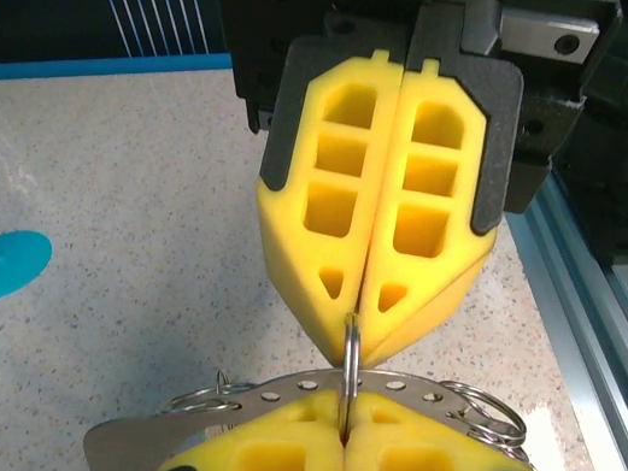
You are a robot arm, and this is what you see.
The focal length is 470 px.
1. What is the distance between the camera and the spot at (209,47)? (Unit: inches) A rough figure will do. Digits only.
26
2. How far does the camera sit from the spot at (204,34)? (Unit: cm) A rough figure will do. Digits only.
65
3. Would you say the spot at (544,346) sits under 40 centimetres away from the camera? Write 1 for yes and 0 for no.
1
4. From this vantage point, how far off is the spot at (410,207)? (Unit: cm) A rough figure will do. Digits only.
9
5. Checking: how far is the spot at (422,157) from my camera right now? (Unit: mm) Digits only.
97
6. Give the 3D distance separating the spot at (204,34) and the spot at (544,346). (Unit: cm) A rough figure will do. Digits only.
58
